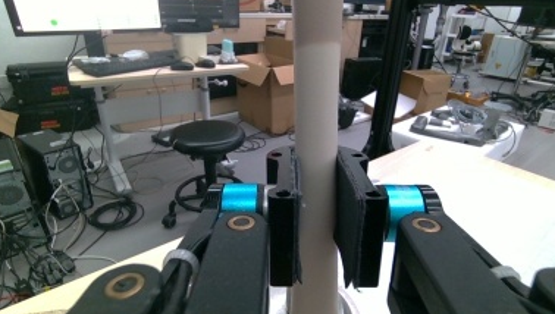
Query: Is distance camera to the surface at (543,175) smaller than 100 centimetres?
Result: No
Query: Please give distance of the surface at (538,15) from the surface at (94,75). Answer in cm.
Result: 402.3 centimetres
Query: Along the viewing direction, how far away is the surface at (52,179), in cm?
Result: 139.5 centimetres
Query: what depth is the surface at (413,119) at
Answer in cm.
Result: 227.2 centimetres
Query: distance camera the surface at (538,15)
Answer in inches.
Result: 124.7 inches
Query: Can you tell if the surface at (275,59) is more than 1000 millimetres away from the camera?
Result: Yes
